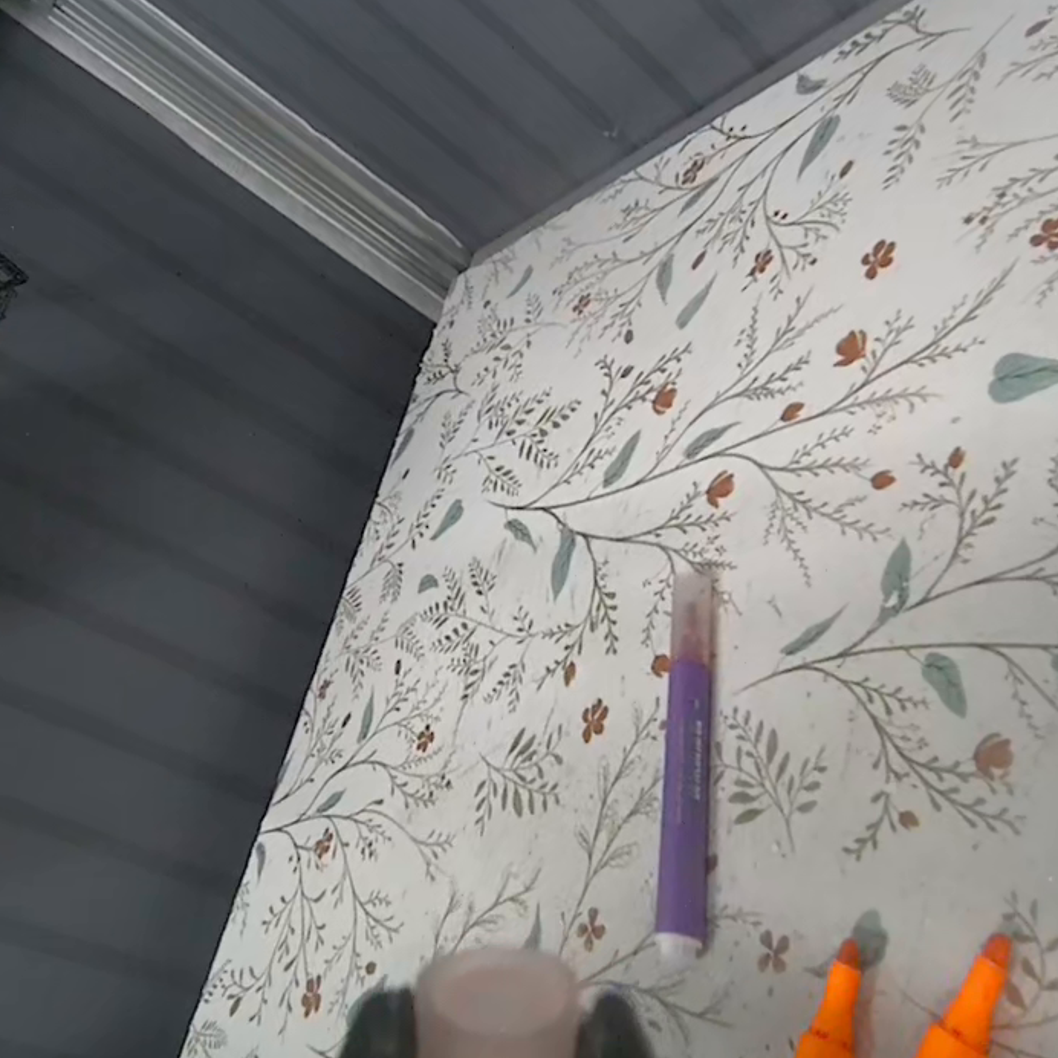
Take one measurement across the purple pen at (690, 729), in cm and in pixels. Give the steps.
Real size ≈ 13.3 cm
Opposite edges: (679, 959), (699, 570)
Size in pixels = √((699 − 679)² + (959 − 570)²) = 390 px
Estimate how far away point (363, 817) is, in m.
0.544
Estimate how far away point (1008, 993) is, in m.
0.258
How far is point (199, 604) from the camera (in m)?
0.685
